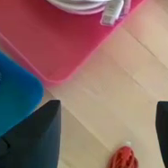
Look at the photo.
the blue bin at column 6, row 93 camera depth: 35.3 centimetres.
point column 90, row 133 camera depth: 36.9 centimetres.
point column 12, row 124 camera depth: 34.7 centimetres.
